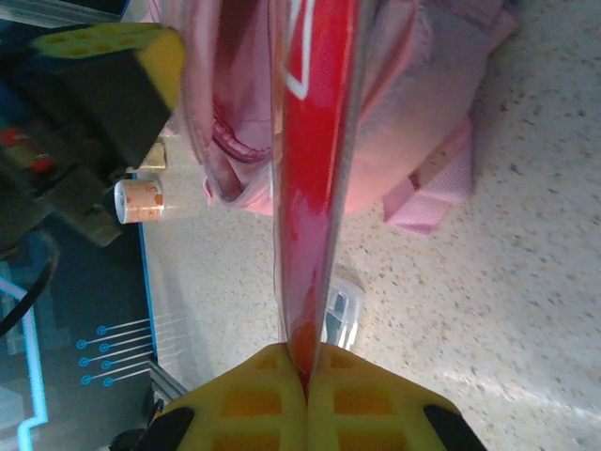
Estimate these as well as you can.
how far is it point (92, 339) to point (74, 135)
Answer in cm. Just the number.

72.8

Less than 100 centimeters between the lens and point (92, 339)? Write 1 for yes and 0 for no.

1

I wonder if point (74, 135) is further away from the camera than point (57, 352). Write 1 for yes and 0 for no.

0

